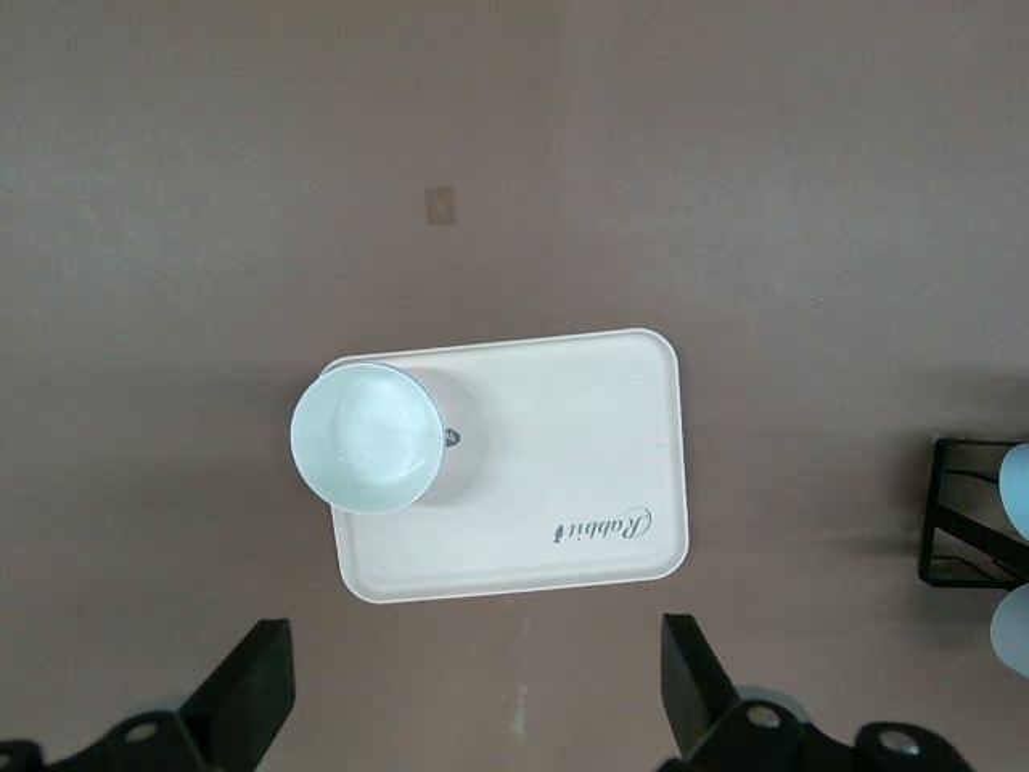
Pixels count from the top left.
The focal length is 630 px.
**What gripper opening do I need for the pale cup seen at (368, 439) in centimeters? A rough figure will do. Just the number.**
12

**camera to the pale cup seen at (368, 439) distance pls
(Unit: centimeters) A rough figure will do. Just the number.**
52

